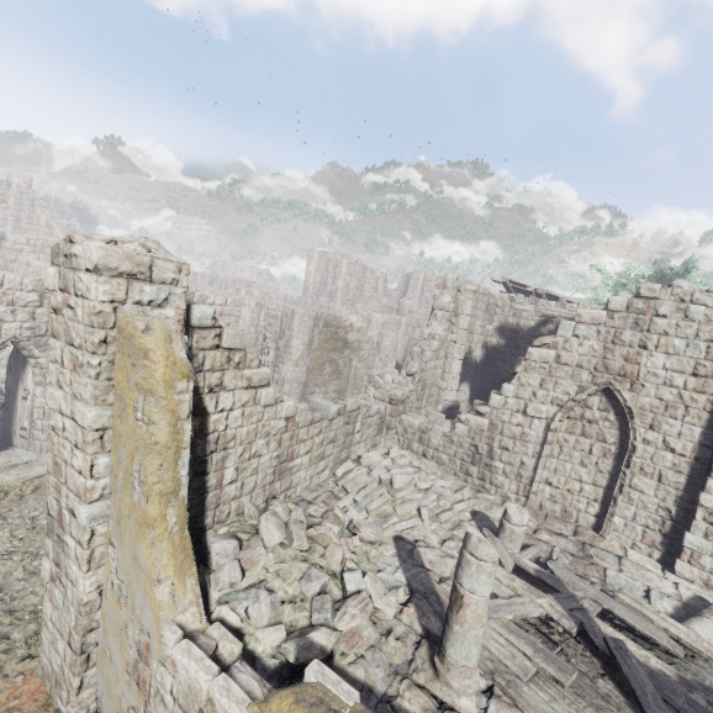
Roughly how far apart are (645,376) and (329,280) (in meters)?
40.2

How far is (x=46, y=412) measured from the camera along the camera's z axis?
1347 centimetres

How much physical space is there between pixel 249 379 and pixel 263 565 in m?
3.42

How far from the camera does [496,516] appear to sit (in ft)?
36.4

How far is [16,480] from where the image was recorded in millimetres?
12570

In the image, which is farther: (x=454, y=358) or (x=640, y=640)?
(x=454, y=358)

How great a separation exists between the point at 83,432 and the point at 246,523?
4.11m

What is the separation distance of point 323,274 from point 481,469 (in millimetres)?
39033

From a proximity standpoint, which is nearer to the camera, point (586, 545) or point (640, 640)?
point (640, 640)

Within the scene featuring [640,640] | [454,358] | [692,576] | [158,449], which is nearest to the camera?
[158,449]

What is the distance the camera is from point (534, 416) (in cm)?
1161

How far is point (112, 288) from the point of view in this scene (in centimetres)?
542

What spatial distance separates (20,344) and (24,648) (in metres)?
8.77

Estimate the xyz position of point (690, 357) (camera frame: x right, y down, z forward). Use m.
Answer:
(8.38, 0.01, 9.71)

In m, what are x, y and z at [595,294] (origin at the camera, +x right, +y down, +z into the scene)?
(17.87, -4.68, 28.98)

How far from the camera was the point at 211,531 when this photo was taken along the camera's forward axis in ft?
26.9

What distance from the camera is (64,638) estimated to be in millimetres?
6347

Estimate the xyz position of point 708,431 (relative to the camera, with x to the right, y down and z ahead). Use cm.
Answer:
(868, 183, 956)

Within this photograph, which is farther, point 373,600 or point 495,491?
point 495,491

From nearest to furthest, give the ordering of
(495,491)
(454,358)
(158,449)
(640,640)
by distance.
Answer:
(158,449) → (640,640) → (495,491) → (454,358)

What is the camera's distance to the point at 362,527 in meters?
8.80

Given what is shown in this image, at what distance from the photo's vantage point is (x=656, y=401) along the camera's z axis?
10128 millimetres

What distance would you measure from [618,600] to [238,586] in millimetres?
7378
